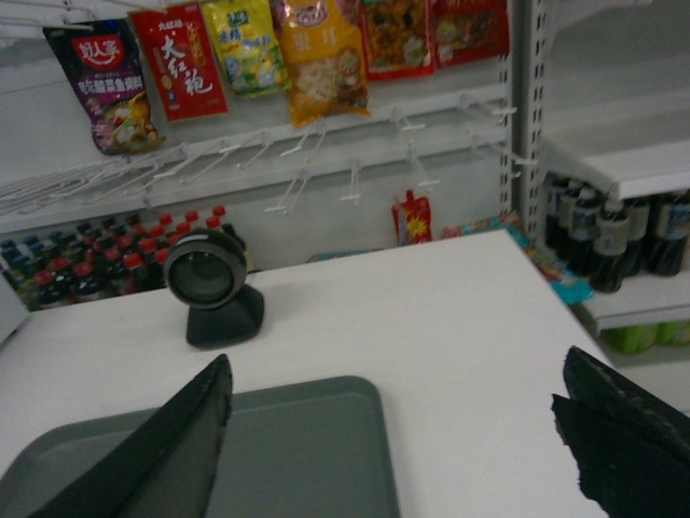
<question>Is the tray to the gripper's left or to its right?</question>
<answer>Left.</answer>
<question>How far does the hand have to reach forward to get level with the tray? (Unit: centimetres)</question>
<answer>17 cm.</answer>
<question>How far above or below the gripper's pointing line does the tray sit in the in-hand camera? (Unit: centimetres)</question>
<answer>26 cm down.</answer>
